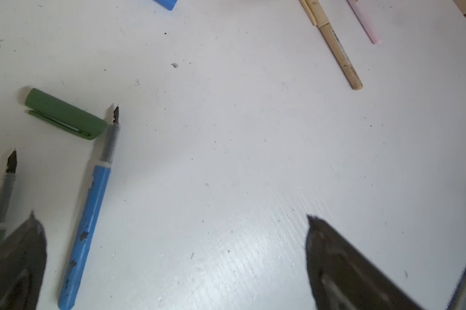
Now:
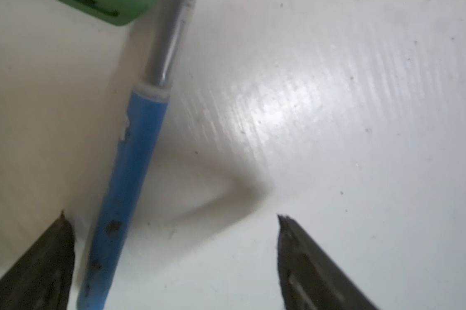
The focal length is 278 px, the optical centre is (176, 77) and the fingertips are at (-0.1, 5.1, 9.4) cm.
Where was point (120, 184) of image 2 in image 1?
[89, 208]
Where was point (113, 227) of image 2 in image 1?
[84, 235]
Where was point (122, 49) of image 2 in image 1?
[91, 151]
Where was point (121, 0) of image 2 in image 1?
[92, 129]
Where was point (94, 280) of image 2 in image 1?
[72, 274]
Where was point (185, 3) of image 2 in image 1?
[117, 129]
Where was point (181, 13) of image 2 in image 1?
[115, 132]
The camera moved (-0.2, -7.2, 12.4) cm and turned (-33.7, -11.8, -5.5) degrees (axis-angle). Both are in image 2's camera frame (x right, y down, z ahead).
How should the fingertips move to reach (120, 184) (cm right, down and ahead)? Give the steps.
Match in image 1: (89, 208)
Lens distortion: small
Corrected for the turn = (89, 208) rotated by (33.7, 11.8, 5.5) degrees = (151, 29)
Disparity in y = 29 - 184 = -155 px
Pixels from centre = 29 - 77 = -48 px
Depth = (focal length * move down - pixels from centre * move ahead) / disparity = (278 * (-7.2) - (-48) * 12.4) / (-155) = (-2001.6 - (-595.2)) / (-155) = -1406.4 / (-155) = 9.1 cm
Right of the camera ~ -1.8 cm
Down from the camera ~ 3.3 cm
From the fingertips = (right, down, depth) - fingertips = (-1.8, 3.3, 9.1) - (-0.1, 5.1, 9.4) = (-1.7, -1.8, -0.3) cm
Between the fingers? no
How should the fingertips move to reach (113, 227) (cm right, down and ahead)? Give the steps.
Match in image 1: (84, 235)
Lens distortion: small
Corrected for the turn = (84, 235) rotated by (33.7, 11.8, 5.5) degrees = (148, 49)
Disparity in y = 49 - 227 = -178 px
Pixels from centre = 49 - 77 = -28 px
Depth = (focal length * move down - pixels from centre * move ahead) / disparity = (278 * (-7.2) - (-28) * 12.4) / (-178) = (-2001.6 - (-347.2)) / (-178) = -1654.4 / (-178) = 9.3 cm
Right of the camera ~ -2.1 cm
Down from the camera ~ 4.7 cm
From the fingertips = (right, down, depth) - fingertips = (-2.1, 4.7, 9.3) - (-0.1, 5.1, 9.4) = (-2.0, -0.4, -0.1) cm
Between the fingers? maybe
